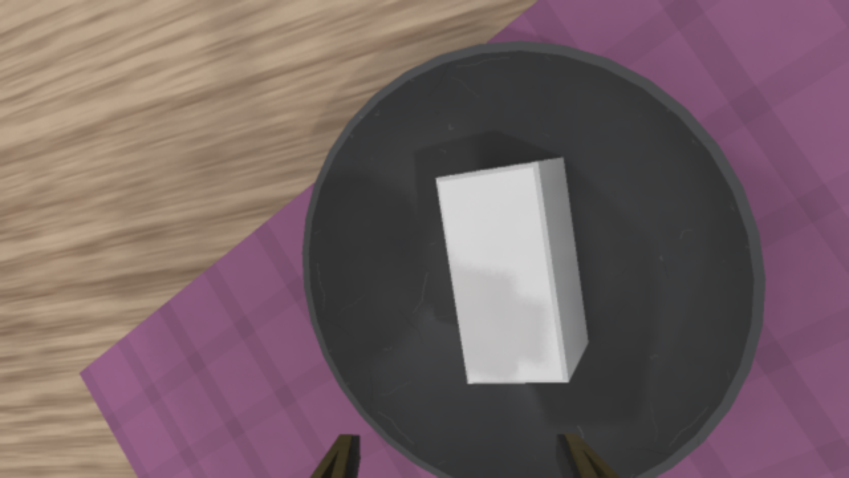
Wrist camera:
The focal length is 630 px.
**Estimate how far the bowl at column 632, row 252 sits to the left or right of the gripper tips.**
Right 6.8 centimeters

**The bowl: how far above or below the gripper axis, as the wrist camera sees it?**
Up 3.1 centimeters

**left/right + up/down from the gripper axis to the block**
Right 2.1 centimeters / up 3.2 centimeters

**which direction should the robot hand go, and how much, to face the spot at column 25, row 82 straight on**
Left 22.8 centimeters / up 9.1 centimeters

